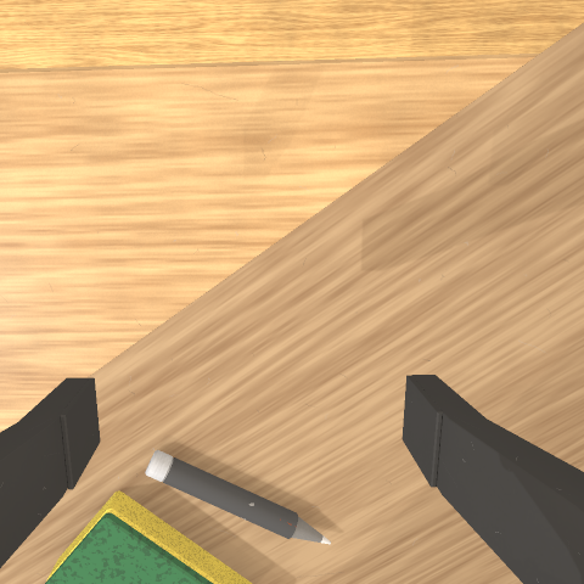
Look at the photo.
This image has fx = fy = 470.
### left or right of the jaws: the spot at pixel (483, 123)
right

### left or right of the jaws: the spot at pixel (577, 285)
right

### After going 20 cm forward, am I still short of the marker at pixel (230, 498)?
no

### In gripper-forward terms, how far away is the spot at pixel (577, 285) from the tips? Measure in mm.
88 mm

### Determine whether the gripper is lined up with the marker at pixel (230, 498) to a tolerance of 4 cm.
no

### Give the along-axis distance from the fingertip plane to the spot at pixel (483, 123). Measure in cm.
8.9 cm

